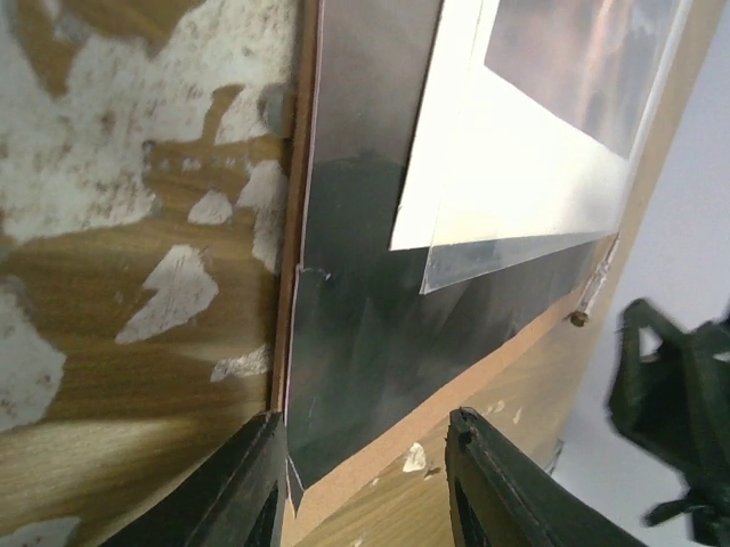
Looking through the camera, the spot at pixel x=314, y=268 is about 9.6 cm away.
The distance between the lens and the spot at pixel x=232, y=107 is 7.1 cm.
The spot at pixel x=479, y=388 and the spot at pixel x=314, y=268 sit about 16.0 cm from each other.
